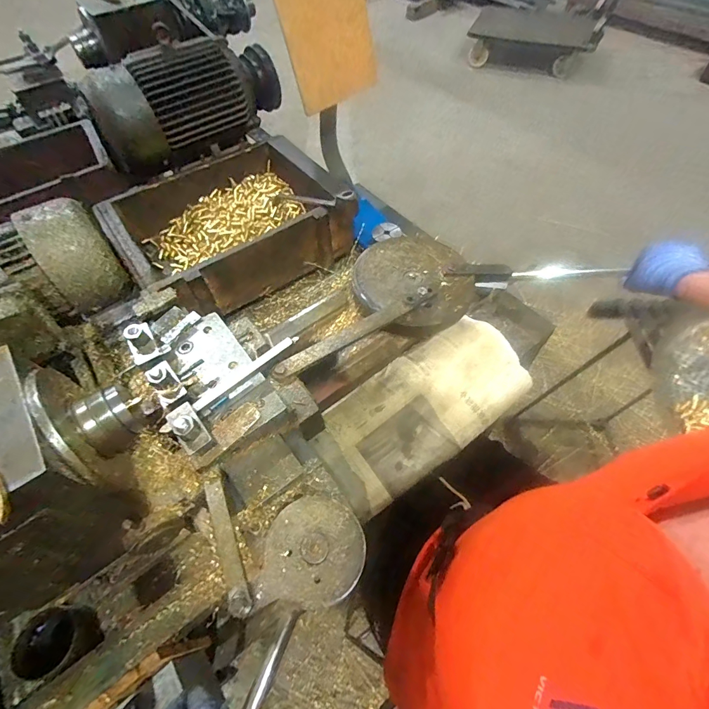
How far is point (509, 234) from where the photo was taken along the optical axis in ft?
6.737

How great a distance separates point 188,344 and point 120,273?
0.243 meters

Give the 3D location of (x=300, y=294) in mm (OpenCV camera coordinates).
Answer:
(-112, -123, 788)

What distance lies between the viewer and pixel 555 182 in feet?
6.769

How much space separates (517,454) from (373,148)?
1.985m

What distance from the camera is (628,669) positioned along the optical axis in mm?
161

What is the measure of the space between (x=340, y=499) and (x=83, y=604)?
1.336 feet

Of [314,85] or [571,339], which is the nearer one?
[314,85]

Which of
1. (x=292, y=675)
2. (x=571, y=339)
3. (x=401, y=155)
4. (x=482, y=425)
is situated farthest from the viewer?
(x=401, y=155)

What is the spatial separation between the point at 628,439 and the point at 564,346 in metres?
0.412

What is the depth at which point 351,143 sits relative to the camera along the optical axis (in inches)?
93.61

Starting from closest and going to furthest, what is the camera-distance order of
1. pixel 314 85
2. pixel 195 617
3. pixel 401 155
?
pixel 195 617 < pixel 314 85 < pixel 401 155

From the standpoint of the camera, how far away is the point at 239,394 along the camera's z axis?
0.443 m

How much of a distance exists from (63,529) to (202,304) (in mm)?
407

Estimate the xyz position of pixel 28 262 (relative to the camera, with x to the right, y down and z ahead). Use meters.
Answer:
(-0.460, -0.130, 0.541)

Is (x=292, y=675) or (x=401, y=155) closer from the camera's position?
(x=292, y=675)

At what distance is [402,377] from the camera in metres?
0.623

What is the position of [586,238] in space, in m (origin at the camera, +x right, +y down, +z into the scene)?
(1.193, -0.594, 1.964)

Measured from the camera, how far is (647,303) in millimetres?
751

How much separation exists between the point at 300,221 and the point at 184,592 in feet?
1.986

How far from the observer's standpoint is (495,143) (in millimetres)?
2239

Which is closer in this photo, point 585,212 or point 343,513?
point 343,513

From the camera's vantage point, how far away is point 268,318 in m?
0.768
